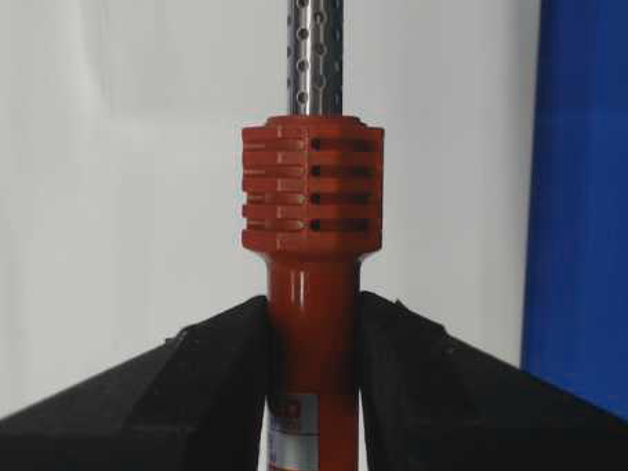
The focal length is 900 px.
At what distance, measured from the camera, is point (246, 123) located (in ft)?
0.945

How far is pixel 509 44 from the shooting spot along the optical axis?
0.981ft

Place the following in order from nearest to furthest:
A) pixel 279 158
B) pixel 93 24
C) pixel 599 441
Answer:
pixel 599 441 < pixel 279 158 < pixel 93 24

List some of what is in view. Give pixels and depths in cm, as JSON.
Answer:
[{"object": "soldering iron", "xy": [311, 347], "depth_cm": 15.3}]

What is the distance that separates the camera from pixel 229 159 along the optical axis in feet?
0.953

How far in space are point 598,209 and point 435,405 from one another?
0.250 metres

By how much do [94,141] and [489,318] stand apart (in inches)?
5.98

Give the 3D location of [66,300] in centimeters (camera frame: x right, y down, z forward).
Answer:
(-8.1, 2.1, 29.2)

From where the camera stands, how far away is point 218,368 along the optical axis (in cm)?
10.9

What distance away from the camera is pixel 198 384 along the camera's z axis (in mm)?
101

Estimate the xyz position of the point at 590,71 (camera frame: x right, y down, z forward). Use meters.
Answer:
(0.094, -0.056, 0.310)

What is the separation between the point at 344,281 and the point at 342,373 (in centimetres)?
1.6

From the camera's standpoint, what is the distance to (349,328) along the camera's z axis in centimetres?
15.4

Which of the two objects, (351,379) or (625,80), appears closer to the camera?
(351,379)

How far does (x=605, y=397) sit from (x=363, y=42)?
171 millimetres

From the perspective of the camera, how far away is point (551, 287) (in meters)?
0.331

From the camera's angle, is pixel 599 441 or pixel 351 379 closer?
pixel 599 441

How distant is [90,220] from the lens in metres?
0.287
